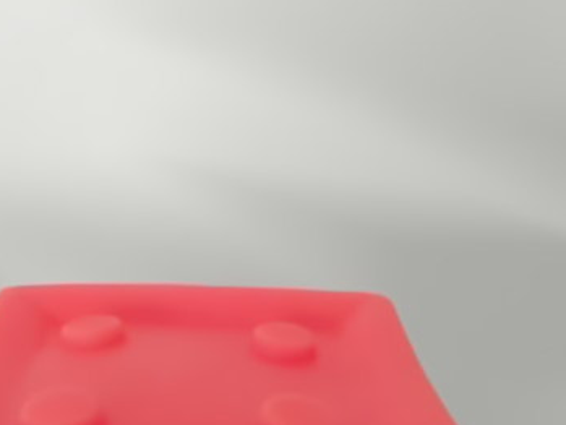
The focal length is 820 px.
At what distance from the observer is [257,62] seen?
21.3 centimetres

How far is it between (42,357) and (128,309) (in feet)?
0.05

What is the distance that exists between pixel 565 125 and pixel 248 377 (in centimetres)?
16.0

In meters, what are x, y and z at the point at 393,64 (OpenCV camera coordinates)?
(0.028, -0.037, 0.217)

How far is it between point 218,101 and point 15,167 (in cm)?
5.6

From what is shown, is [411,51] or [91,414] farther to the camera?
[411,51]

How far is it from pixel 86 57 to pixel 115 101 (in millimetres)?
13

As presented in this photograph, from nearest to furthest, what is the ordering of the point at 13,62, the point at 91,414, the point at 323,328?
the point at 91,414 → the point at 323,328 → the point at 13,62

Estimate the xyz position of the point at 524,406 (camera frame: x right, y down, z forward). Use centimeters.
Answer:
(6.8, 5.5, 23.9)

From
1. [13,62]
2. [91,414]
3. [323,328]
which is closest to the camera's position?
[91,414]

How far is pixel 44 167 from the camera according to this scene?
213mm

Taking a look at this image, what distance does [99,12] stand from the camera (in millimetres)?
207

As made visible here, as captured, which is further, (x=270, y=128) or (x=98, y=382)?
(x=270, y=128)

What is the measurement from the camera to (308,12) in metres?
0.21

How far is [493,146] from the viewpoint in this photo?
0.733ft

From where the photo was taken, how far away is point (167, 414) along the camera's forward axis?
0.08 meters

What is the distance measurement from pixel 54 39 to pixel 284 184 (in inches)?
2.73

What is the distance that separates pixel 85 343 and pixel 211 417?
0.067 ft

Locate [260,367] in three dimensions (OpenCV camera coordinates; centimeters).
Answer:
(-0.2, 1.7, 9.1)

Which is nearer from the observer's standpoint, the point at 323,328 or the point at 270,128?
the point at 323,328

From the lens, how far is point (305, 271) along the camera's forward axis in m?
0.23

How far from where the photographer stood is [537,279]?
0.760 ft

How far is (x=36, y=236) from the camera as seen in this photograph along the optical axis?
216mm
